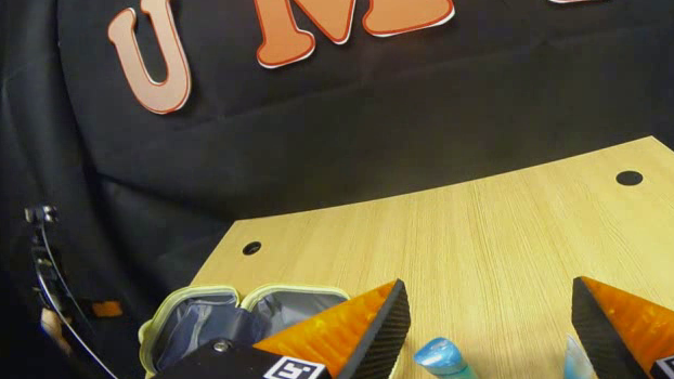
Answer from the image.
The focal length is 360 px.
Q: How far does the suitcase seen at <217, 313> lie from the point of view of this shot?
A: 0.584 meters
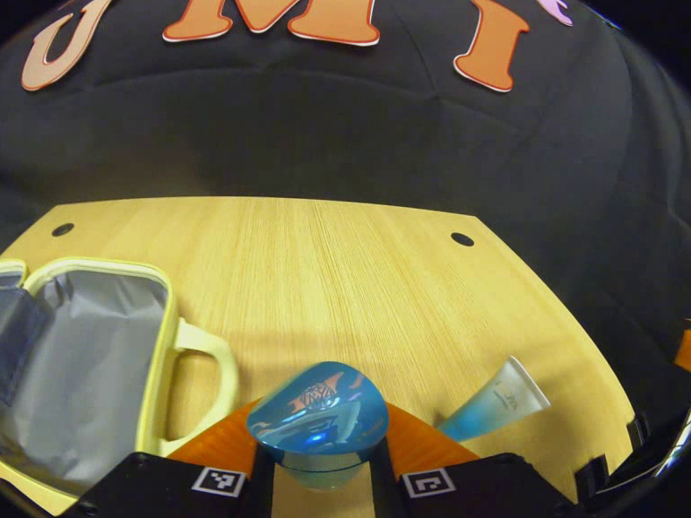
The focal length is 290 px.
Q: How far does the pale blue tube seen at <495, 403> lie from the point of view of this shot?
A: 0.172 meters
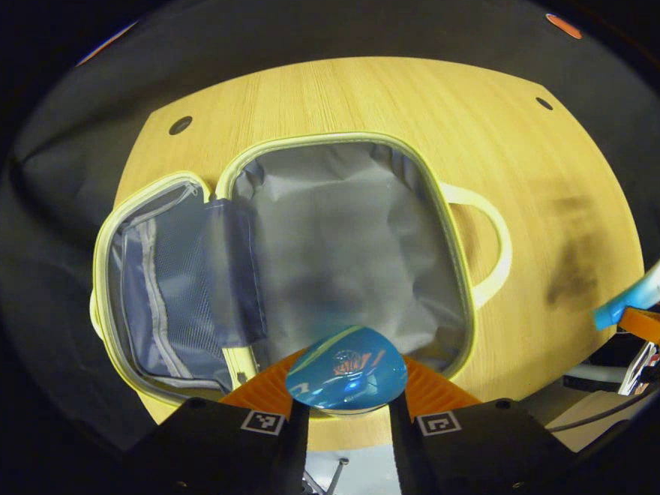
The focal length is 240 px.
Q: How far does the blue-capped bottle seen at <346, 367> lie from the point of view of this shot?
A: 0.090 meters
